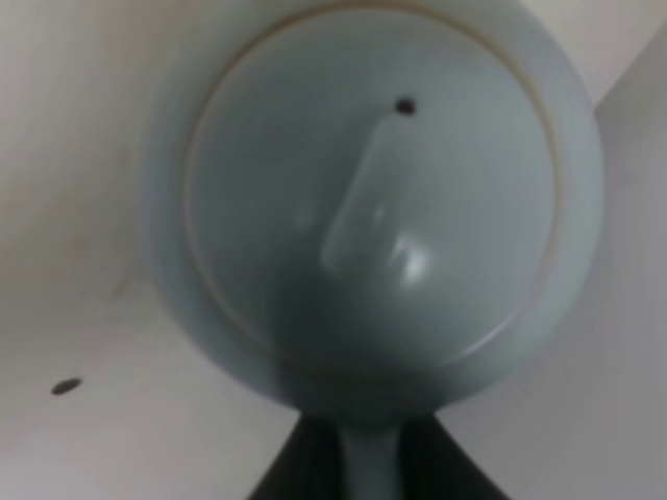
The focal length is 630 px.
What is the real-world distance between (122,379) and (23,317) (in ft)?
0.20

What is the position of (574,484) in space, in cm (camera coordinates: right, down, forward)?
(13.0, 12.4, 34.1)

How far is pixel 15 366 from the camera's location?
0.21 metres

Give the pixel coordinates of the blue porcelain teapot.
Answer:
(370, 198)

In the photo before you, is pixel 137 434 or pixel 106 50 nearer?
pixel 106 50

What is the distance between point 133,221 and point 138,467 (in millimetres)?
157

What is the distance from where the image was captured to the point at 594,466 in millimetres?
338

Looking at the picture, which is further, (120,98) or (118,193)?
(118,193)

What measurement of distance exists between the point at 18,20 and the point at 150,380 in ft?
0.52

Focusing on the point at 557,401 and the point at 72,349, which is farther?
the point at 557,401

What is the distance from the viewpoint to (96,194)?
183 millimetres

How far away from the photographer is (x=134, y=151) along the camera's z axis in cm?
17.9

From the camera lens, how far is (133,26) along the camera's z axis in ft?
0.51

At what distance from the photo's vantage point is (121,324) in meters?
0.23

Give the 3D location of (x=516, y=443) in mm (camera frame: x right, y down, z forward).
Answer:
(102, 104, 350)

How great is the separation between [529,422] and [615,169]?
0.469ft

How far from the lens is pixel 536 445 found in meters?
0.35

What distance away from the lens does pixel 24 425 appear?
23.4cm
